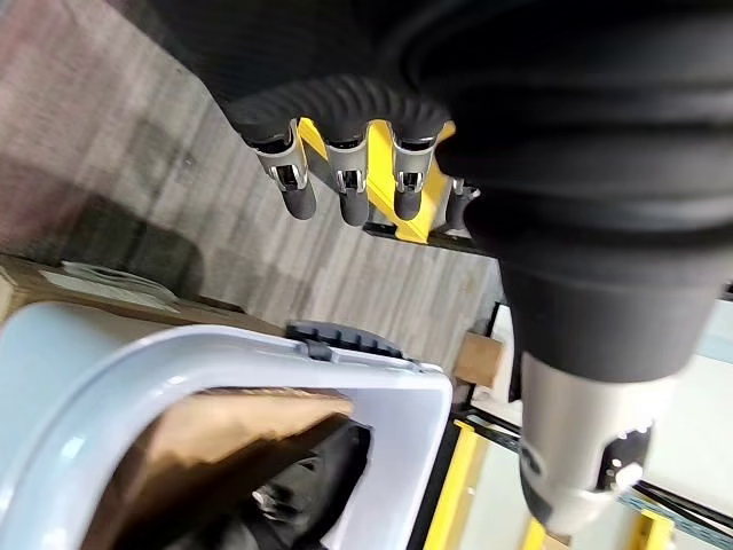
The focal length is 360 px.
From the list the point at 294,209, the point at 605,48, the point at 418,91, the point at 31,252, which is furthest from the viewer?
the point at 31,252

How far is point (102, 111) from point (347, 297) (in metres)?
0.560

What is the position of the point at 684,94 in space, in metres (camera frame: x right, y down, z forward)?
(0.036, -0.023, 0.041)

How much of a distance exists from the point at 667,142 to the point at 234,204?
2.116ft

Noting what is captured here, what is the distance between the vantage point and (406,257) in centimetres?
104.0

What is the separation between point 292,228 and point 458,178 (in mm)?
681

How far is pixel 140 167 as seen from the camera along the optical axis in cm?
49.9

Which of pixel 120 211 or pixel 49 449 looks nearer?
pixel 49 449

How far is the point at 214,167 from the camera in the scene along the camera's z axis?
0.574m

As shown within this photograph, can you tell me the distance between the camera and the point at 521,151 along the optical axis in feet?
0.173

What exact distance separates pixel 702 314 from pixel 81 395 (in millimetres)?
170

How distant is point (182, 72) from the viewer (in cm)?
51.3

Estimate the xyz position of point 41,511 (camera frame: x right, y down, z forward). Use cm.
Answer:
(-10.4, 6.8, 11.1)

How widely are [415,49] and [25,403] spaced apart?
23.2 cm

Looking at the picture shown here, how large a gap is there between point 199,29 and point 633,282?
88mm

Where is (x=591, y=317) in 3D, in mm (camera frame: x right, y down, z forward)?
(35, 4, 58)

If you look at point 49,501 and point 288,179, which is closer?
point 49,501

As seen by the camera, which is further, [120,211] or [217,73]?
[120,211]

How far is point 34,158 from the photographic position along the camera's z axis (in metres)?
0.418

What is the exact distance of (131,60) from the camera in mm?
467

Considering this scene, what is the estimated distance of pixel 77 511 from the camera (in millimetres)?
117

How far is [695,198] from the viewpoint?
46 mm

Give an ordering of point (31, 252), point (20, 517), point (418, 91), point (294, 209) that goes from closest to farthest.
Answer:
point (418, 91) → point (20, 517) → point (294, 209) → point (31, 252)
